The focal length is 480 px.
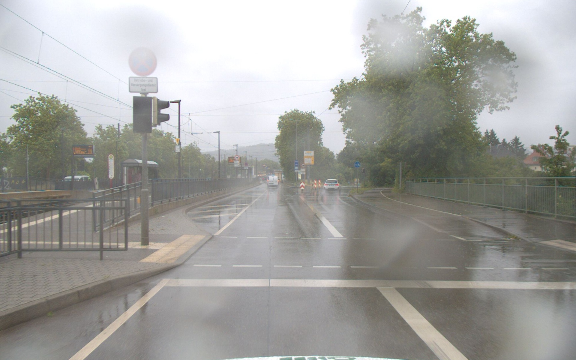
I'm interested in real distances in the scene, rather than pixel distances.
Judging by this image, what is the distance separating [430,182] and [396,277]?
3187 centimetres

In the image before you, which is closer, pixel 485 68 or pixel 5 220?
pixel 5 220

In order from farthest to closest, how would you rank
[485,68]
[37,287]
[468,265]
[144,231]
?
[485,68] → [144,231] → [468,265] → [37,287]

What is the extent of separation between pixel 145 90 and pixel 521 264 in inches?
322

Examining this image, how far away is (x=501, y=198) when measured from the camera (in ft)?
68.1

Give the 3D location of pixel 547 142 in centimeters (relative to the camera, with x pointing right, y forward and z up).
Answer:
(946, 1795, 121)

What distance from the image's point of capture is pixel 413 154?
128 feet

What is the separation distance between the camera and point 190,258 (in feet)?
29.4

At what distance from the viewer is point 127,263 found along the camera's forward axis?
8.07 metres

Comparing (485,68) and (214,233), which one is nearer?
(214,233)

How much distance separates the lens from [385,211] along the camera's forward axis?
22304mm

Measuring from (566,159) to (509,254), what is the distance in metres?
9.97

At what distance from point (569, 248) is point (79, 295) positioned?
418 inches

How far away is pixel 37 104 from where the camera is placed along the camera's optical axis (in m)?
63.8

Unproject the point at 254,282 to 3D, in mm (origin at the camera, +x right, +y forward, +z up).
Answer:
(-556, 7125, -1471)

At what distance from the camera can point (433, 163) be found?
37679mm

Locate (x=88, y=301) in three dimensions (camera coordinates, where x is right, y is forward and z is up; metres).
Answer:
(-2.49, 5.92, -1.45)

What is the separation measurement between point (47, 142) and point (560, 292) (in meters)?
64.6

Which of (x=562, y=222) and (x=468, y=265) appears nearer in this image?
(x=468, y=265)

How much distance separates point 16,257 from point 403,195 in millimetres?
36889

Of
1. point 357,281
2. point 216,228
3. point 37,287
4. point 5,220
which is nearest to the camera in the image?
point 37,287

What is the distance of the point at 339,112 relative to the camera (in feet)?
140

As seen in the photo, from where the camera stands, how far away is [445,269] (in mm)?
8335
